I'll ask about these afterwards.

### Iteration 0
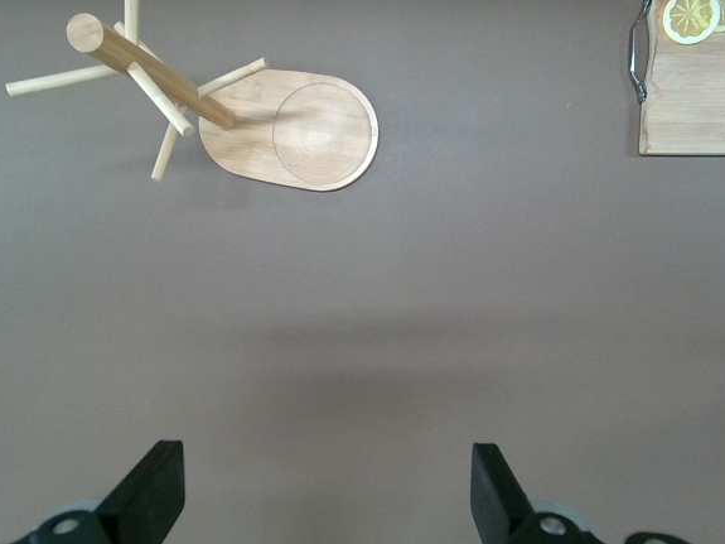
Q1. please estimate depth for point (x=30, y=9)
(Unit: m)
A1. I'd estimate 0.586 m.


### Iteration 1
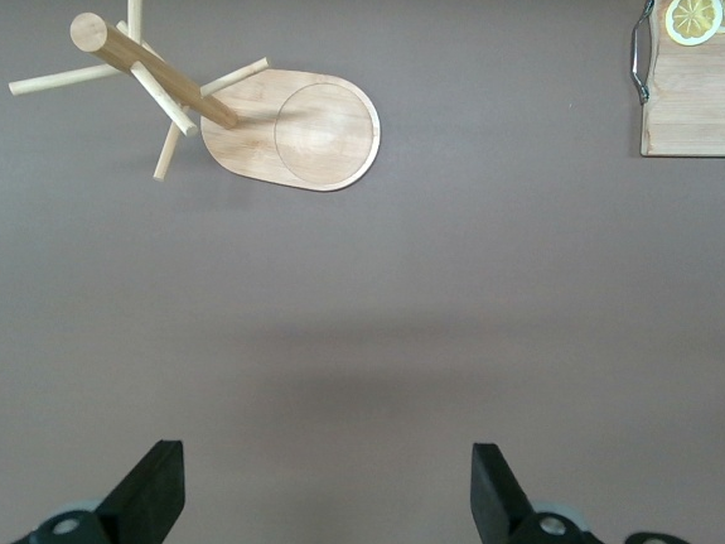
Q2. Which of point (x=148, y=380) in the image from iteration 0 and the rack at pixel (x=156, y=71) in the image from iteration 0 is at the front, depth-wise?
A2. That would be the rack at pixel (x=156, y=71) in the image from iteration 0.

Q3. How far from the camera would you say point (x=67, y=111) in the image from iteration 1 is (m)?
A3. It's about 0.599 m away.

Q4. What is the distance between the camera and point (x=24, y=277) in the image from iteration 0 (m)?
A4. It's 0.625 m away.

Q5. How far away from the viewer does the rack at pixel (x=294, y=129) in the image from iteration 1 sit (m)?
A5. Close to 0.584 m.

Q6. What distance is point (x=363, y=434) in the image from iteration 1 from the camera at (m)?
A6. 0.632 m.

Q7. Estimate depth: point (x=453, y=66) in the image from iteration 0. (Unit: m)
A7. 0.575 m from the camera.

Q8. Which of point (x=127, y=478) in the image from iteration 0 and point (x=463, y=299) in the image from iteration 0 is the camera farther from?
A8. The more distant is point (x=463, y=299) in the image from iteration 0.

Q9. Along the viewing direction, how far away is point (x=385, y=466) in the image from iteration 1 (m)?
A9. That's 0.636 m.

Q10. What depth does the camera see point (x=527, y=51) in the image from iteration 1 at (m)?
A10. 0.570 m from the camera.

